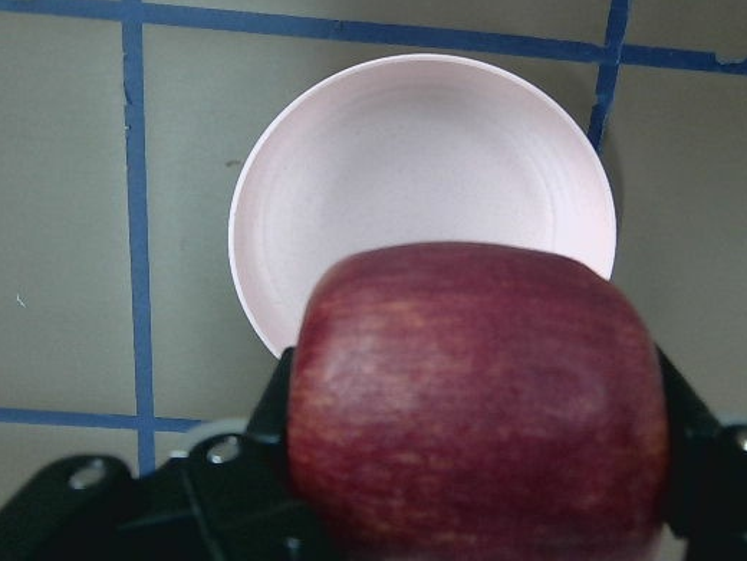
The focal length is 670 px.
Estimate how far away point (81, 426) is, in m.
0.400
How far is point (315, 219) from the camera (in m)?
0.358
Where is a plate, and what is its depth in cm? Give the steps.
Pixel: (423, 180)
Edges: (228, 231), (589, 145)
Span in pixels = √((589 - 228)² + (231 - 145)²) = 371 px
True span ≈ 18.3 cm
Distance = focal length × true span / span in pixels = 670 × 18.3 / 371 = 33.0 cm
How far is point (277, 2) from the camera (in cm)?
33.0
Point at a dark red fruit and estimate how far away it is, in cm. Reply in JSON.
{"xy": [477, 397], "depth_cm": 10.9}
